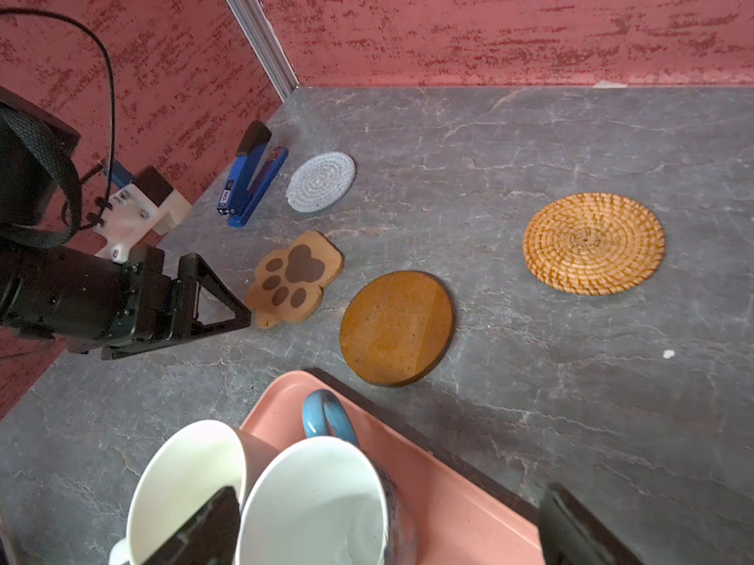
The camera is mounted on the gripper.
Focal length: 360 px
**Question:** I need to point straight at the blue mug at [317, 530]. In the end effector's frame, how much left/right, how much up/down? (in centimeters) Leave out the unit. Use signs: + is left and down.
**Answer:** [4.3, 14.8]

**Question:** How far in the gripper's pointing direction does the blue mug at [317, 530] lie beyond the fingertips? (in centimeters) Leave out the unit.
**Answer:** 9.0

